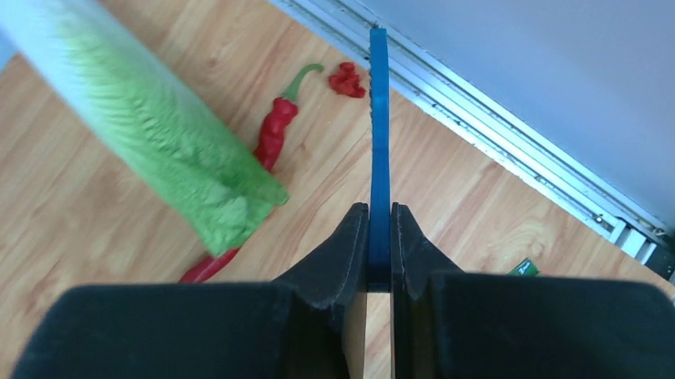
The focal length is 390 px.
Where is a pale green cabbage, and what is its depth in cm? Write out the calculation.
Location: (151, 107)
Endpoints: (94, 132), (164, 65)
Span in pixels = √((164 − 94)² + (132 − 65)²) = 97 px
Physical span ≈ 7.8 cm
Depth = focal length × physical span / span in pixels = 390 × 7.8 / 97 = 31.4 cm
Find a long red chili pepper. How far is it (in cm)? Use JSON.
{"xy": [272, 130], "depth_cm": 37.6}
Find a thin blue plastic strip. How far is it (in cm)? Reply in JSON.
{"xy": [378, 135], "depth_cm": 13.6}
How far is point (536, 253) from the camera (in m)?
0.42
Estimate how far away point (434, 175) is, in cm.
41.0
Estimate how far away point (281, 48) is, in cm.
39.8
